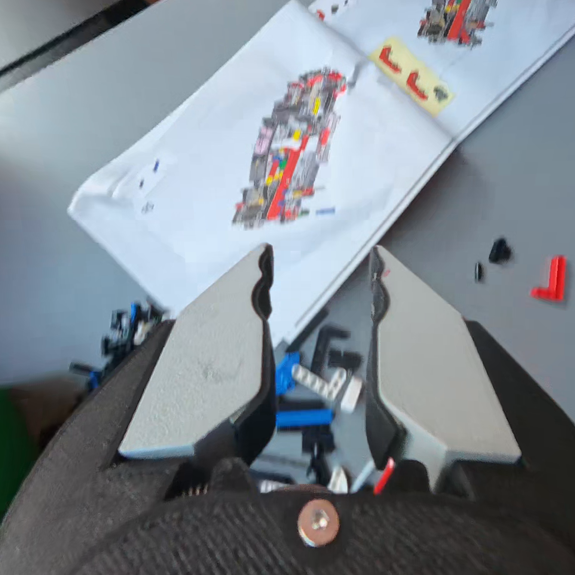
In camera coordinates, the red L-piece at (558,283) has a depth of 11 inches.
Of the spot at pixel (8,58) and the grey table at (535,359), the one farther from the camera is the spot at pixel (8,58).
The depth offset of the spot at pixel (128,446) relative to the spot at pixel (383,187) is -8 inches.
